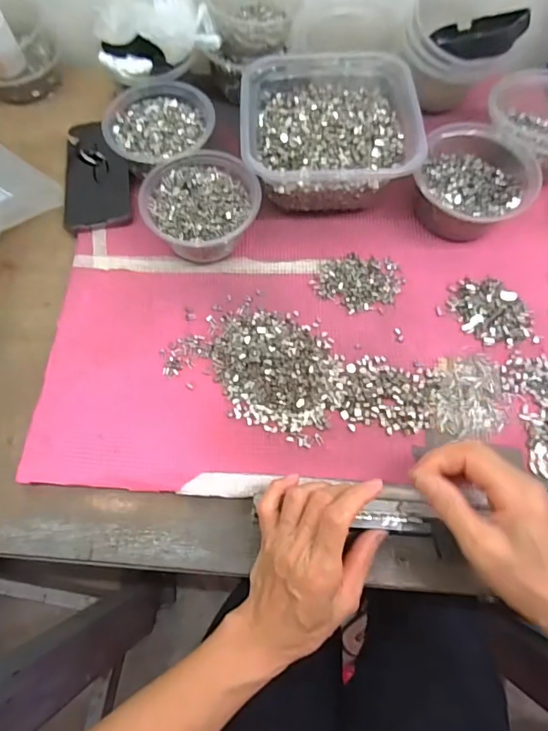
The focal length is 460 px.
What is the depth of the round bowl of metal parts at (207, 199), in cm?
47.5
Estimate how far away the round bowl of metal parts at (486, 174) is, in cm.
47.1
